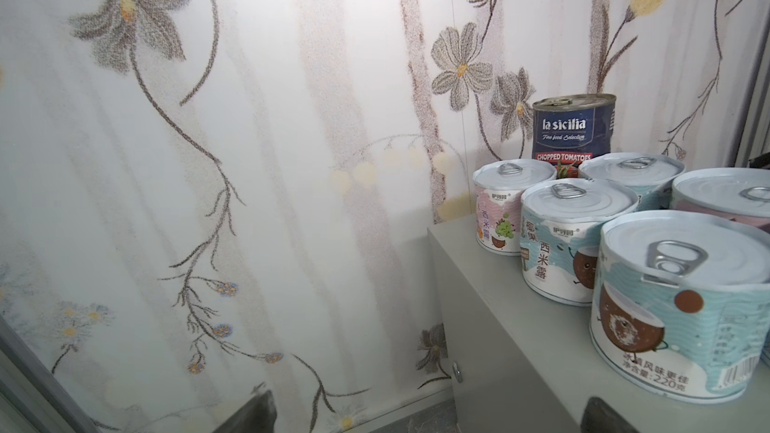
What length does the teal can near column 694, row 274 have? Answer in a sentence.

The physical length of the teal can near column 694, row 274 comes to roughly 96 millimeters.

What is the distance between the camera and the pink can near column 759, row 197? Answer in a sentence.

From the viewpoint of this photo, the pink can near column 759, row 197 is 181 millimeters away.

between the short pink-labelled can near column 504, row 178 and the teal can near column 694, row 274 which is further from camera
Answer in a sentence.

Seen from the camera, of the short pink-labelled can near column 504, row 178 and the teal can near column 694, row 274 the further one is the short pink-labelled can.

